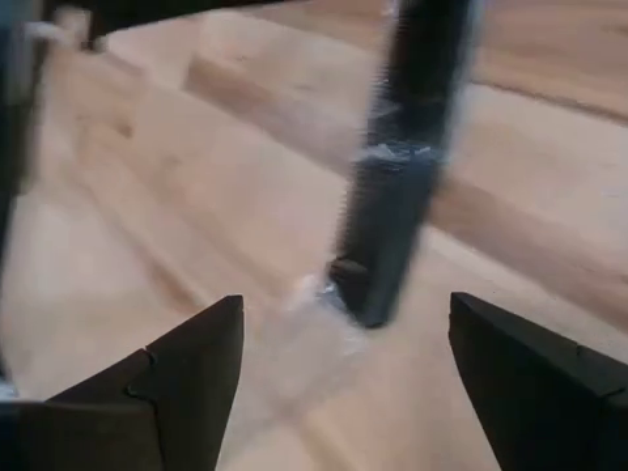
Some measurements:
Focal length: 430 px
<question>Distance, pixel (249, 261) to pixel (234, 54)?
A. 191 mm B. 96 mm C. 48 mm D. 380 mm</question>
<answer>B. 96 mm</answer>
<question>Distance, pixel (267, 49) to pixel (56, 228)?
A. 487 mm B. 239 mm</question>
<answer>B. 239 mm</answer>
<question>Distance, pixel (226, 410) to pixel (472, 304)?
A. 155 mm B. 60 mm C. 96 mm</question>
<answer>B. 60 mm</answer>
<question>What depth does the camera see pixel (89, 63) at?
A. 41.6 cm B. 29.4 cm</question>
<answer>B. 29.4 cm</answer>
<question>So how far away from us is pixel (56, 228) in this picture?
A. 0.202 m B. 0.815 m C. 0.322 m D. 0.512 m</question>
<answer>C. 0.322 m</answer>
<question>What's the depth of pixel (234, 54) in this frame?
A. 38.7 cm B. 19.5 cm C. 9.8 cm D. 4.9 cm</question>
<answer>B. 19.5 cm</answer>
